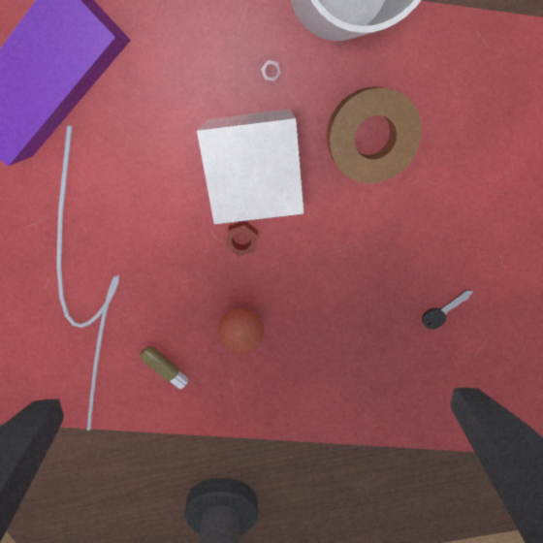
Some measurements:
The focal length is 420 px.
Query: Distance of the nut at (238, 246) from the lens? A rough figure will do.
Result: 36 cm
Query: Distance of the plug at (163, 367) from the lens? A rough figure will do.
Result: 41 cm
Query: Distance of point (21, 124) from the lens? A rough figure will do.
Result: 29 cm
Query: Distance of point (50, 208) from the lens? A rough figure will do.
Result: 35 cm
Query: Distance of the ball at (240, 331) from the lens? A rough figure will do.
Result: 36 cm
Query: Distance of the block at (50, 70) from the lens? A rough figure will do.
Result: 27 cm
